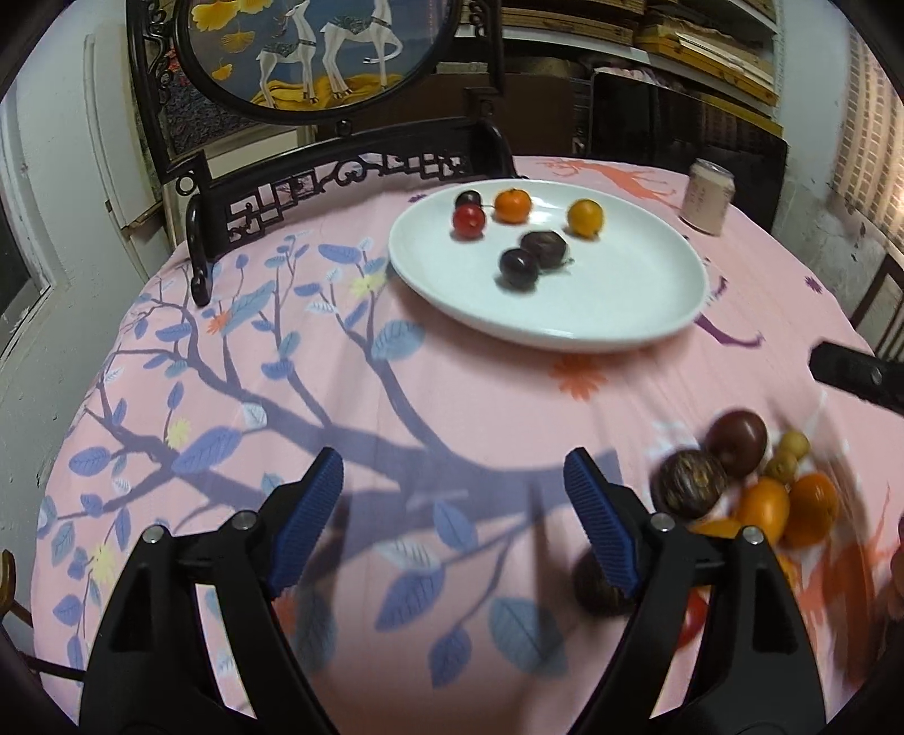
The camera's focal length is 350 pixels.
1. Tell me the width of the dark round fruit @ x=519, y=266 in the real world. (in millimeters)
Something like 29 millimeters.
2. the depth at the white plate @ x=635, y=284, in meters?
I'd estimate 0.248 meters.
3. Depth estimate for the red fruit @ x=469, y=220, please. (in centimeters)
About 27.7 centimeters from the camera.
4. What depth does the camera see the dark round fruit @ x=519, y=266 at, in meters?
The camera is 0.226 meters from the dark round fruit @ x=519, y=266.
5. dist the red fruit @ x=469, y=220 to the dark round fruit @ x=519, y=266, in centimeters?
About 8.1 centimeters, straight-line.
